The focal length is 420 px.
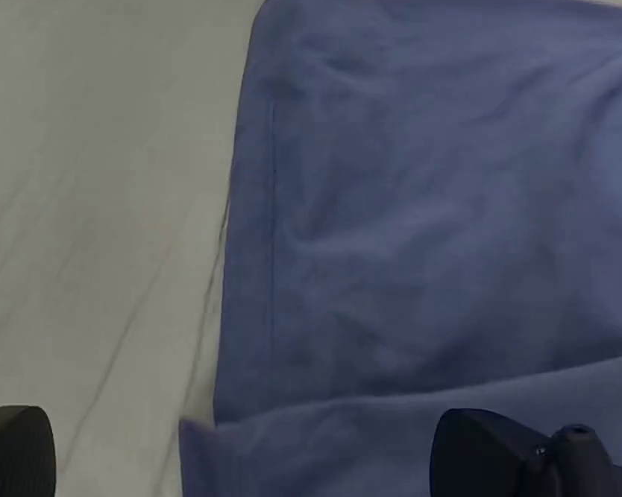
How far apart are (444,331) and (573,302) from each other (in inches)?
2.47

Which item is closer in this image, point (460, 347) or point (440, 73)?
point (460, 347)

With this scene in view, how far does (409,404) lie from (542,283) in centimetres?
7.7

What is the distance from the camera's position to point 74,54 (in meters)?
0.223

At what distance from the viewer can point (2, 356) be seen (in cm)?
13.8

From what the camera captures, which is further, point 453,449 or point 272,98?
point 272,98

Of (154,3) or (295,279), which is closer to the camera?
(295,279)

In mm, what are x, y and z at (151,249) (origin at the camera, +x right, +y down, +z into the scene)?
(-65, 1, 165)

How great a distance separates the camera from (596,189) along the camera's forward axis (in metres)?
0.187

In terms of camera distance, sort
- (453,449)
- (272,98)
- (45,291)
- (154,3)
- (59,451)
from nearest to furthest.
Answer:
(453,449) → (59,451) → (45,291) → (272,98) → (154,3)

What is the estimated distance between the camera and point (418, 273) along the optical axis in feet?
0.540

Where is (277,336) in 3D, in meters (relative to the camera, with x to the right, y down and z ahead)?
(-0.011, 0.032, 0.151)

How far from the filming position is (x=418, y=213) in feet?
0.578

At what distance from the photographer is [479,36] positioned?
235 millimetres

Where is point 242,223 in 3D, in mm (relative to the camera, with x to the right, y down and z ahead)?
(-27, -10, 170)

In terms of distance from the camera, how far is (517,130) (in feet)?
0.660

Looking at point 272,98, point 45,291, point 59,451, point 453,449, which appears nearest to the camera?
point 453,449

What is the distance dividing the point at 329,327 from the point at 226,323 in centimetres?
3.8

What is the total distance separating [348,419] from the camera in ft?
0.458

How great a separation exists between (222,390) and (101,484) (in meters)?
0.057

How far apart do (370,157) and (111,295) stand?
0.126m

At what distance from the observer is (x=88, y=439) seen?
12.9 cm

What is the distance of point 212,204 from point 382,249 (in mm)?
73
